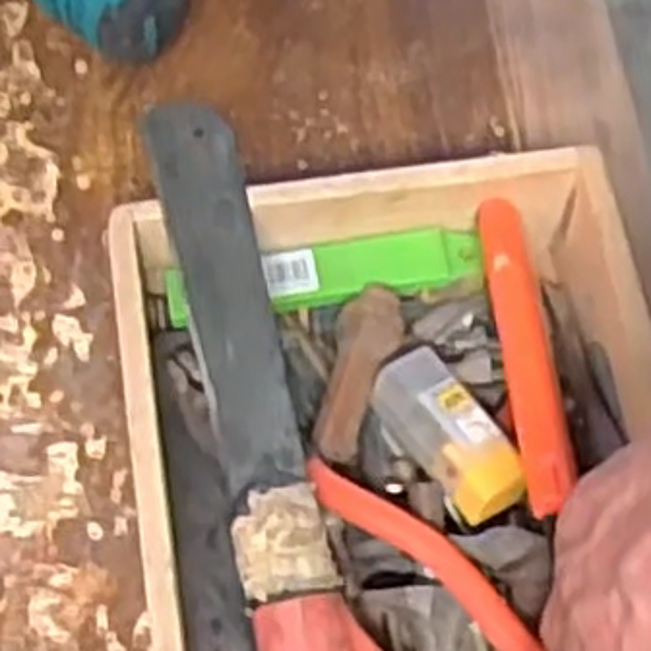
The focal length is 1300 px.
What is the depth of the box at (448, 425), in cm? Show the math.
Endpoints: (384, 366), (509, 511)
Physical size ≈ 7.3 cm
Apparent size = √((509 - 384)² + (511 - 366)²) = 191 px
Depth = focal length × physical size / apparent size = 1300 × 7.3 / 191 = 49.7 cm
